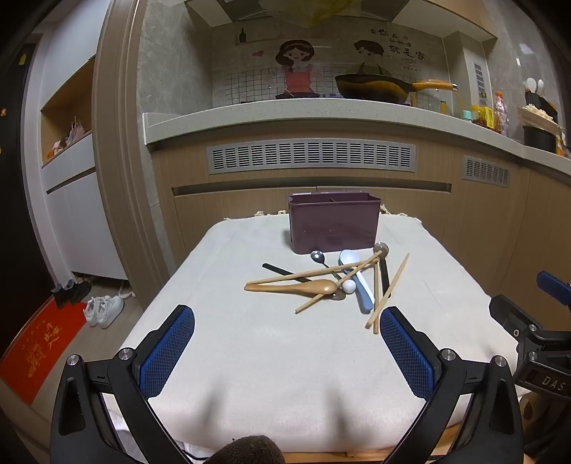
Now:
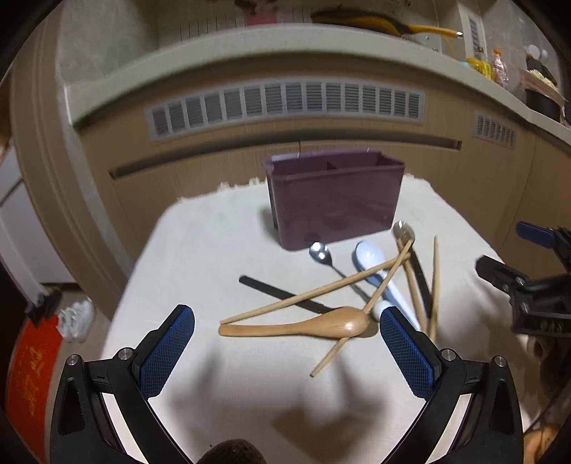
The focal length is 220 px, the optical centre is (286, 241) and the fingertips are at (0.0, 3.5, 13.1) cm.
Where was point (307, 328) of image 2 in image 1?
[298, 287]
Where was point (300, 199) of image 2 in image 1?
[311, 224]
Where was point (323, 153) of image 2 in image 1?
[327, 192]
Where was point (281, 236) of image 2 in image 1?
[294, 245]
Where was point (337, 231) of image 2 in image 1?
[334, 246]
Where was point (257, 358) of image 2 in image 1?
[265, 301]
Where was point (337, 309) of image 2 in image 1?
[319, 280]
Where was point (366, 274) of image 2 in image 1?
[343, 267]
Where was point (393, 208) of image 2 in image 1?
[375, 233]
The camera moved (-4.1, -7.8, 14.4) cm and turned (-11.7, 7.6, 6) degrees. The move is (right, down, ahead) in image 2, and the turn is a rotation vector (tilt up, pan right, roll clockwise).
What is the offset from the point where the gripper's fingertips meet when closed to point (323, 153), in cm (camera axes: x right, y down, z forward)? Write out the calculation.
Match in image 1: (327, 192)
Lens distortion: small
With the camera's turn undone = (327, 192) rotated by (11.7, -7.6, -6) degrees = (291, 140)
Disparity in x = 291 − 323 = -32 px
Pixels from centre = 291 − 286 = 5 px
Depth = (focal length × move right − pixels from centre × move ahead) / disparity = (220 × (-4.1) − 5 × 14.4) / (-32) = (-902 − 72) / (-32) = -974 / (-32) = 30.4 cm
Right of the camera ≈ 5.5 cm
Down from the camera ≈ -13.0 cm
From the fingertips = (right, down, depth) − fingertips = (5.5, -13.0, 30.4) − (0.0, 3.5, 13.1) = (5.5, -16.5, 17.3) cm
Is that point where the fingertips would close? no
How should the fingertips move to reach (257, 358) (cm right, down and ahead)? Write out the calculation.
Match in image 1: (265, 301)
Lens distortion: too large to triangulate
Depth by eye ≈ 18.0 cm
Right of the camera ≈ -2.6 cm
Down from the camera ≈ 10.6 cm
From the fingertips = (right, down, depth) − fingertips = (-2.6, 10.6, 18.0) − (0.0, 3.5, 13.1) = (-2.6, 7.1, 4.9) cm
Is that point where the fingertips would close? no
